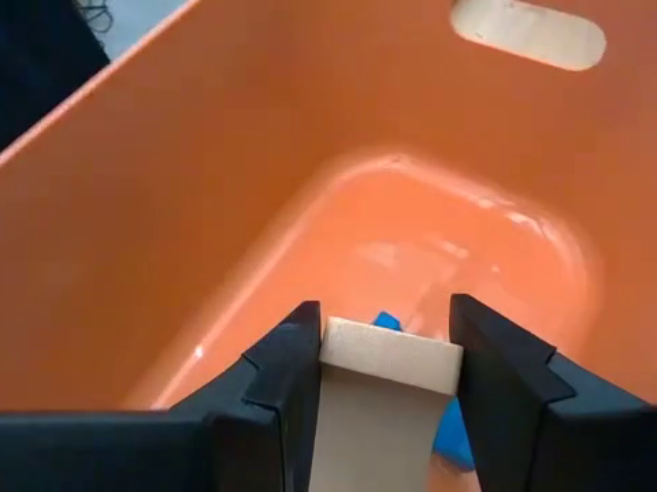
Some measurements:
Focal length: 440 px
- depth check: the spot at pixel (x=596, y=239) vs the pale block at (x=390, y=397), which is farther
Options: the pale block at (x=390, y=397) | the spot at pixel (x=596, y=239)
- the spot at pixel (x=596, y=239)
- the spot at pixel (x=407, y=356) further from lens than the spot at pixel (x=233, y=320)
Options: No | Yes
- No
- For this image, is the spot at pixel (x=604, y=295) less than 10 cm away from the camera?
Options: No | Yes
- No
